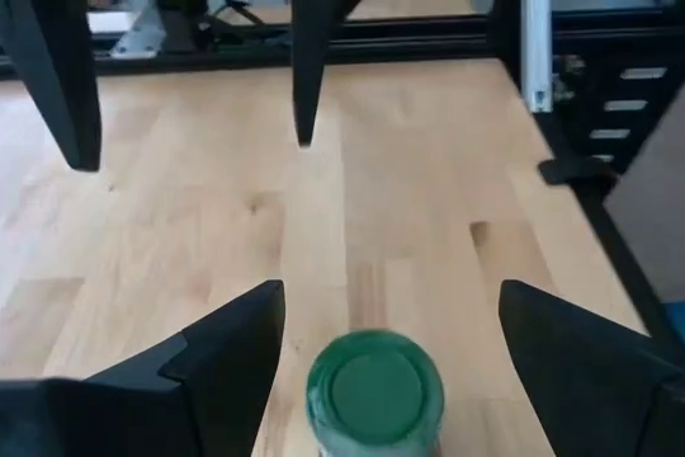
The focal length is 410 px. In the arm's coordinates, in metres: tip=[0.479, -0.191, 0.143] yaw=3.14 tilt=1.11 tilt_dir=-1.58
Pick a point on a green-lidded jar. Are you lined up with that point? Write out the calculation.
Green-lidded jar: pixel (376, 394)
Where the gripper would land if lowered straight down: (382, 366)
Offset right in the picture ≈ -0.003 m
Offset up in the picture ≈ -0.009 m
Picture right, in the arm's axes = (cos(yaw), sin(yaw)) = (cos(3.14), sin(3.14)) = (-1.000, 0.002)
Picture up, in the arm's axes = (-sin(yaw), cos(yaw)) = (-0.002, -1.000)
Move = offset right × picture right + offset up × picture up = -0.003 × (-1.000, 0.002) + (-0.009) × (-0.002, -1.000) = (0.003, 0.009) m
Goal = tip + move = (0.479, -0.191) + (0.003, 0.009) = (0.482, -0.182) m
Length of the move = √(0.003² + 0.009²) = 0.009 m
Lined up (within 0.02 m)? 0.009 < 0.02, so yes
